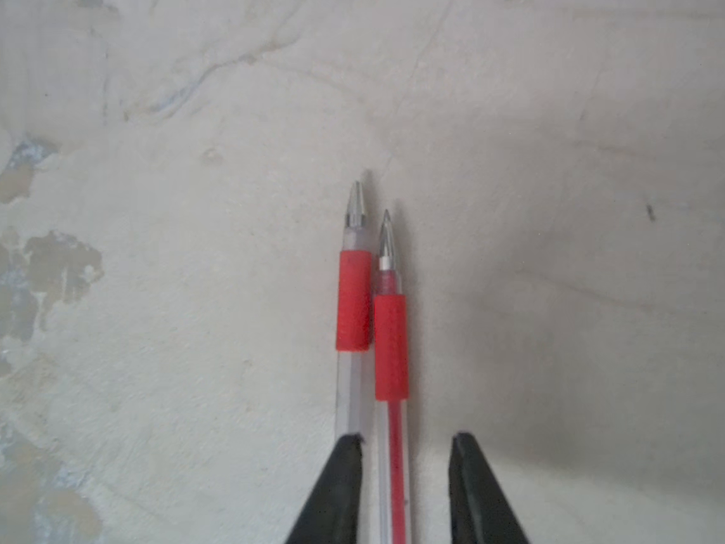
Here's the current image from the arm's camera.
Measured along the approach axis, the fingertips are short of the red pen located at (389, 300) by 1.9 inches.
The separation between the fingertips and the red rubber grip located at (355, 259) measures 2.4 inches.
